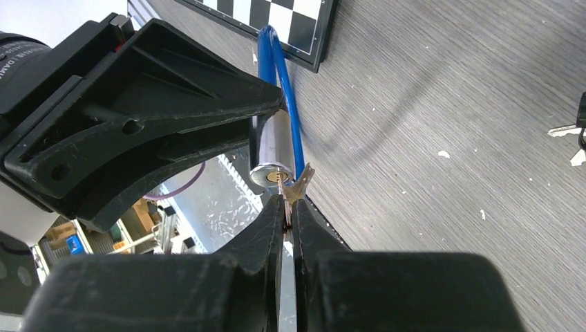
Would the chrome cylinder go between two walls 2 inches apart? yes
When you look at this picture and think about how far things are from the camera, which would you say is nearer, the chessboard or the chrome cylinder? chrome cylinder
